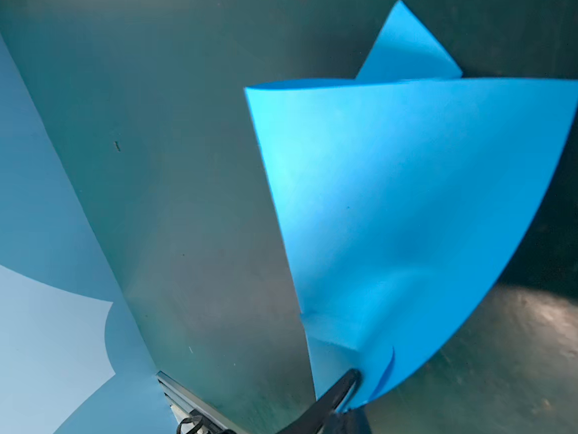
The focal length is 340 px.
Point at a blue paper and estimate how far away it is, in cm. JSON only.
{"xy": [411, 159], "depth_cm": 9.7}
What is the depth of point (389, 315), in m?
0.130
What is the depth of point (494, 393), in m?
0.123
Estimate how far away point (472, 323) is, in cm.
11.9
